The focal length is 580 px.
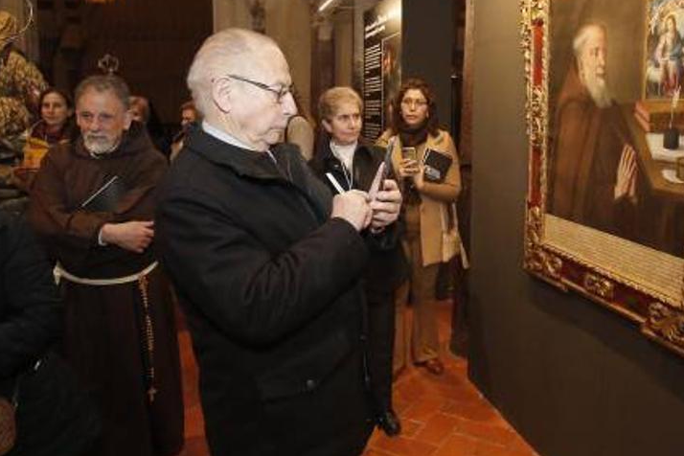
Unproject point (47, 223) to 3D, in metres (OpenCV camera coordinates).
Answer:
(-1.25, -0.03, 2.68)

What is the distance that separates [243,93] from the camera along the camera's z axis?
1.50m

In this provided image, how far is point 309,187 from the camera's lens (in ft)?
5.60

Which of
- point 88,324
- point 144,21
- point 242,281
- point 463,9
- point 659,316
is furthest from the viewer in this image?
point 144,21

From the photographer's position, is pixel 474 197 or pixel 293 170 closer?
pixel 293 170

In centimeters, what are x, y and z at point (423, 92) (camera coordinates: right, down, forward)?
(55, -90, 369)

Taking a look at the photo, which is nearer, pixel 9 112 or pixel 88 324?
pixel 88 324

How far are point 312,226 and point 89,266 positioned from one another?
154 centimetres

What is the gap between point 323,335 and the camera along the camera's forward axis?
1.58 meters

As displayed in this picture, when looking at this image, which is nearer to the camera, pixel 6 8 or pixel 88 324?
pixel 88 324

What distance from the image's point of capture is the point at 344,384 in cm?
164

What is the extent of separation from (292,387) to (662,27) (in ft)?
5.53

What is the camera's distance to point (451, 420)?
355 centimetres

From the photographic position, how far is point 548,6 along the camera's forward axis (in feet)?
8.40

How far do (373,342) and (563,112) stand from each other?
1.49 m

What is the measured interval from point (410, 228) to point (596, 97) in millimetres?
1785

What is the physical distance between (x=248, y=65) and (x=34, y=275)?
0.95 m

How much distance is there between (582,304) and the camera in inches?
101

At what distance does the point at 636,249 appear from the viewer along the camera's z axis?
210 cm

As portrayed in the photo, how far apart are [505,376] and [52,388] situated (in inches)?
94.0

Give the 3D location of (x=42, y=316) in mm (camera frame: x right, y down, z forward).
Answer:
(-865, 249, 1852)

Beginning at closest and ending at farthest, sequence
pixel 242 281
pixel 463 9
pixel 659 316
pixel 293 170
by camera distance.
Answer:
pixel 242 281
pixel 293 170
pixel 659 316
pixel 463 9

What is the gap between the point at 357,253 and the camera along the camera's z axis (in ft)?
4.75
